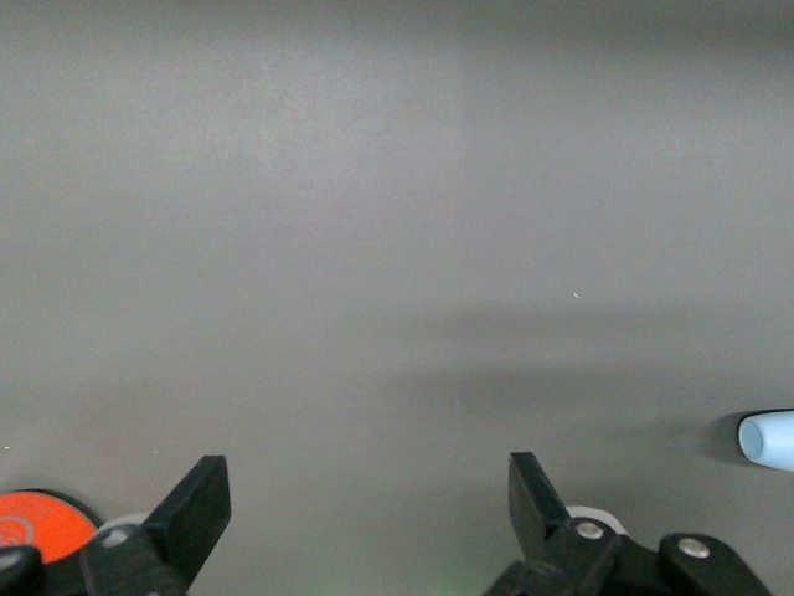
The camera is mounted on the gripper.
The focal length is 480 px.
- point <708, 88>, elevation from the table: 0.0 centimetres.
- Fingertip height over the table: 39.8 centimetres.
